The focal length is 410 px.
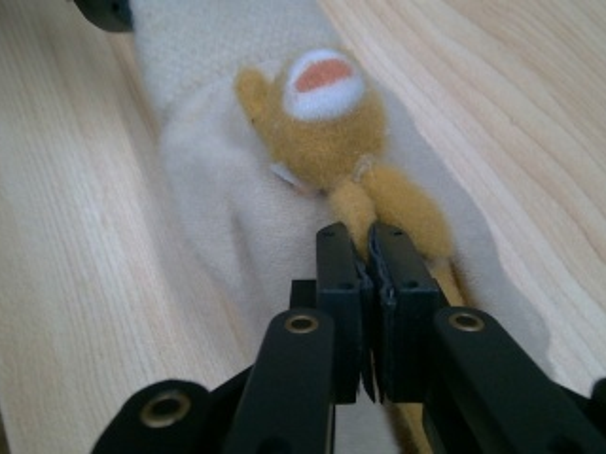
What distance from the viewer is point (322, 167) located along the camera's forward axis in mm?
99

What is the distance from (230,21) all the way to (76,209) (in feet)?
0.319

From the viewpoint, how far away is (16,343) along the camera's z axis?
0.155 m

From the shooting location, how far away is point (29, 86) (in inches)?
7.57

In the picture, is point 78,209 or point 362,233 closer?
point 362,233

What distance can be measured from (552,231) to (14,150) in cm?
23.1

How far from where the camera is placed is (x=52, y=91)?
0.191 metres

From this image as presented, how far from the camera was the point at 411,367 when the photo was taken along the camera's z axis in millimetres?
73

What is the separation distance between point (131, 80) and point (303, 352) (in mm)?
177

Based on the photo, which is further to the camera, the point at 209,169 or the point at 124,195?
the point at 124,195

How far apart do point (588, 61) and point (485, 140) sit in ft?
0.246

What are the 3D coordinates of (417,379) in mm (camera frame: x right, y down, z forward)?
(21, 28, 73)

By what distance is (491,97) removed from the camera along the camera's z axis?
190 millimetres

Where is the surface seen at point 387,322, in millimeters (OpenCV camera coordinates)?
(15, 17, 73)

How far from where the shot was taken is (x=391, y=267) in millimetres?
79

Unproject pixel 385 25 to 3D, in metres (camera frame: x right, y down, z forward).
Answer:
(0.042, -0.101, 0.204)

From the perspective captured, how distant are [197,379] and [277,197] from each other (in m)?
0.081

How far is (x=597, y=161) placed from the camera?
178 millimetres

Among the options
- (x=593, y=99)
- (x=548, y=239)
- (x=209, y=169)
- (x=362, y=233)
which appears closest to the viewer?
(x=362, y=233)

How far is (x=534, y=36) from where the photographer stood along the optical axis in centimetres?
20.2

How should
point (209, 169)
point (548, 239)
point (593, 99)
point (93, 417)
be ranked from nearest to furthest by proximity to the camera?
point (209, 169) < point (93, 417) < point (548, 239) < point (593, 99)

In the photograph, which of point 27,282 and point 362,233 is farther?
point 27,282
